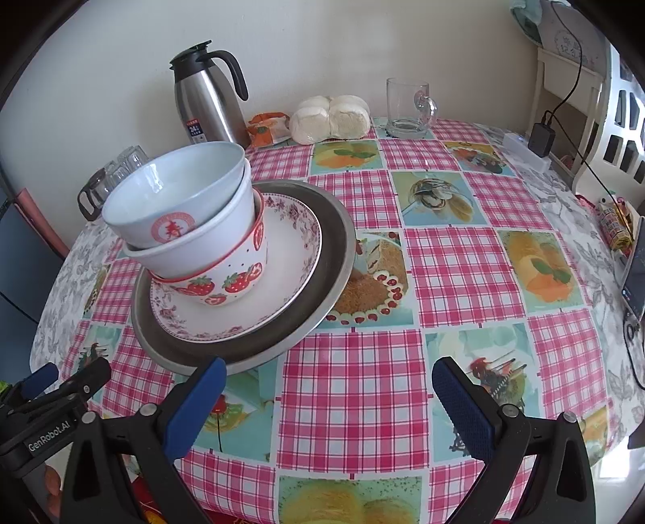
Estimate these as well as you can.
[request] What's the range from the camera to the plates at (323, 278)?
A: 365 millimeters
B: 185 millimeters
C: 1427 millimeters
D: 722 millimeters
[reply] B
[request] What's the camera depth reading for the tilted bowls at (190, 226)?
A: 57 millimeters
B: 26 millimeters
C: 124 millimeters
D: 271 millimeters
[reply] C
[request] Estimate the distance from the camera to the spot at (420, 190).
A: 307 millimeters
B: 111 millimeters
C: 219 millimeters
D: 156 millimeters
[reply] A
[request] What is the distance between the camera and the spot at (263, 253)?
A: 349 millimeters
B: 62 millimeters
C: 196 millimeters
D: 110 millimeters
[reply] C
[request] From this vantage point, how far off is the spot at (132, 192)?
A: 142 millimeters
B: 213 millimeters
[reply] A
